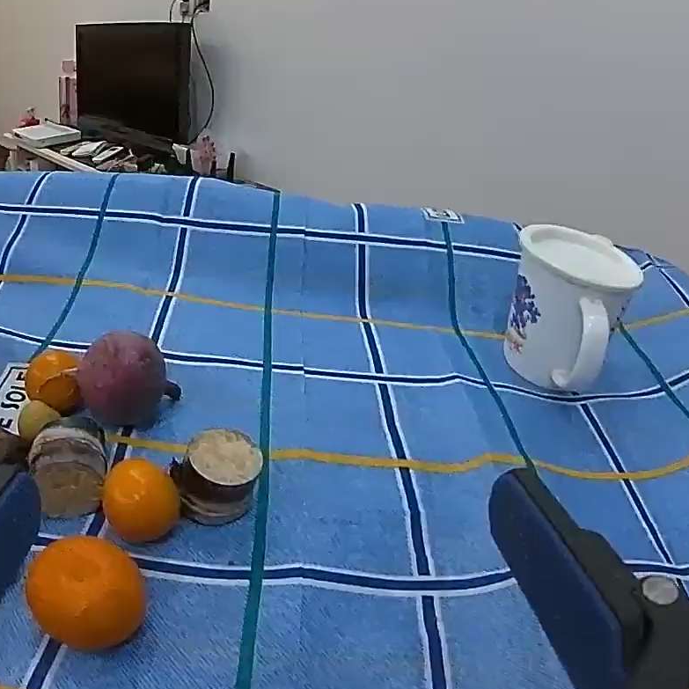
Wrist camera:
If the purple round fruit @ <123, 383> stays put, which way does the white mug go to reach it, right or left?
Left.
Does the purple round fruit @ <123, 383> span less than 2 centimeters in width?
No.
